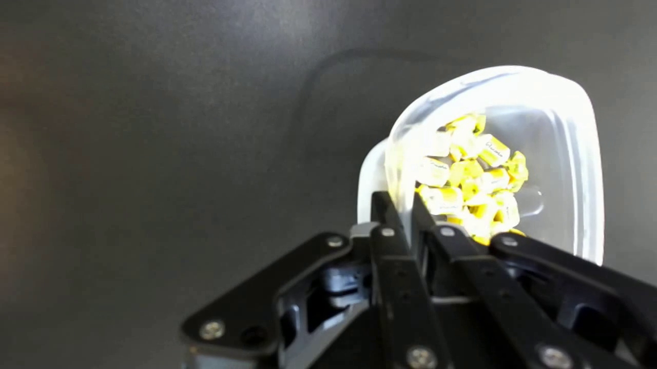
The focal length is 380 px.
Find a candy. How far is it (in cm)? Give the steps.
Location: (434, 169)
Endpoints: (430, 185), (437, 158)
Span in pixels = sqrt((437 - 430)^2 + (185 - 158)^2) = 28 px
Real span: about 1.5 cm
Depth = focal length * real span / span in pixels = 380 * 1.5 / 28 = 20.4 cm
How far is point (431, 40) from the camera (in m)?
0.255
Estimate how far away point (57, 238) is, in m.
0.263
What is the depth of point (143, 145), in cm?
25.5
